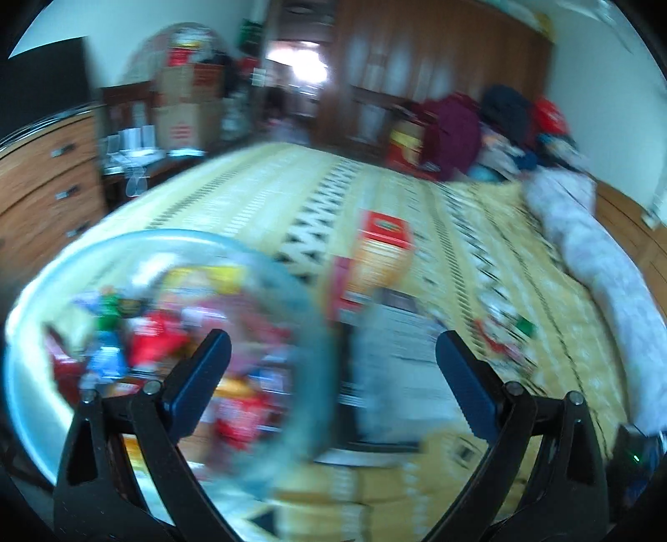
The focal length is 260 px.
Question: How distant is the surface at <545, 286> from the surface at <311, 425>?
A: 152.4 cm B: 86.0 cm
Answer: B: 86.0 cm

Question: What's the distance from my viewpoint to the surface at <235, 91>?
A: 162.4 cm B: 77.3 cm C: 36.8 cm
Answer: A: 162.4 cm

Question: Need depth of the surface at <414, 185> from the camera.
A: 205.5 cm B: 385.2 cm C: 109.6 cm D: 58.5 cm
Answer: C: 109.6 cm

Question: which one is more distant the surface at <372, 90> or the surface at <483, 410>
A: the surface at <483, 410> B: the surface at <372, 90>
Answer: B: the surface at <372, 90>

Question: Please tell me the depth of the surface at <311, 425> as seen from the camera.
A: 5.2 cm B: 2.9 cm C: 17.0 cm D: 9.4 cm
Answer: C: 17.0 cm

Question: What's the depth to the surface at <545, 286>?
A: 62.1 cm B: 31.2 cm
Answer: A: 62.1 cm

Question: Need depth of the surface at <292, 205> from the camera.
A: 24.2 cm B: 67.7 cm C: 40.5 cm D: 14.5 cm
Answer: B: 67.7 cm

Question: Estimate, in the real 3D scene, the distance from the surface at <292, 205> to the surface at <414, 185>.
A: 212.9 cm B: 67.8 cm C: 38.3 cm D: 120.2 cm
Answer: B: 67.8 cm

